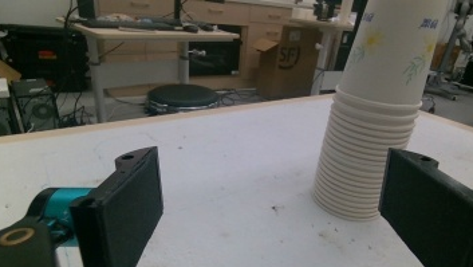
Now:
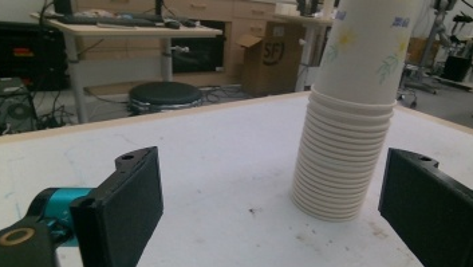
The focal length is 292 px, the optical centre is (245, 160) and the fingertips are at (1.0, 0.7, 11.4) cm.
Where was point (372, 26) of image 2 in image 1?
[400, 27]
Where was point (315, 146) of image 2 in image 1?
[340, 146]
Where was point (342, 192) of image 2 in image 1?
[366, 192]
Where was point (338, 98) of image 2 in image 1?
[364, 98]
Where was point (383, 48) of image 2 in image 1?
[411, 49]
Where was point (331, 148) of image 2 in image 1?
[357, 148]
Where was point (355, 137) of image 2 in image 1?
[381, 137]
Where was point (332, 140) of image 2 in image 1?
[358, 140]
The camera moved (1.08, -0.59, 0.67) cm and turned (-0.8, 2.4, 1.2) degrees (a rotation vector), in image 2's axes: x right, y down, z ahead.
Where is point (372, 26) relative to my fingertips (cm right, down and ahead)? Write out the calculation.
Same point in image 1: (400, 27)
Lens distortion: small
Corrected for the turn = (400, 27) rotated by (0.8, -2.4, -1.2) degrees = (383, 22)
Shift in x = 383 - 372 = 11 px
Pixels from centre = 383 - 245 = 138 px
Depth = (focal length · move right - pixels from centre · move ahead) / shift = (292 · 1.08 - 138 · 0.67) / 11 = (315.36 - 92.46) / 11 = 222.9 / 11 = 20.3 cm
Right of the camera ≈ 8.9 cm
Down from the camera ≈ -9.4 cm
Offset = (right, down, depth) - fingertips = (8.9, -9.4, 20.3) - (1.0, 0.7, 11.4) = (7.9, -10.1, 8.9) cm
Between the fingers? no
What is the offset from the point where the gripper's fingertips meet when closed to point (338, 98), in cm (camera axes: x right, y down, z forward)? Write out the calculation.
Same point in image 1: (364, 98)
Lens distortion: small
Corrected for the turn = (364, 98) rotated by (0.8, -2.4, -1.2) degrees = (349, 92)
Shift in x = 349 - 338 = 11 px
Pixels from centre = 349 - 245 = 104 px
Depth = (focal length · move right - pixels from centre · move ahead) / shift = (292 · 1.08 - 104 · 0.67) / 11 = (315.36 - 69.68) / 11 = 245.68 / 11 = 22.3 cm
Right of the camera = (x - centre x) · depth / focal length = (338 - 245) · 22.3 / 292 = 7.1 cm
Down from the camera = (y - centre y) · depth / focal length = (98 - 160) · 22.3 / 292 = -4.7 cm
Offset = (right, down, depth) - fingertips = (7.1, -4.7, 22.3) - (1.0, 0.7, 11.4) = (6.1, -5.4, 10.9) cm
Between the fingers? no
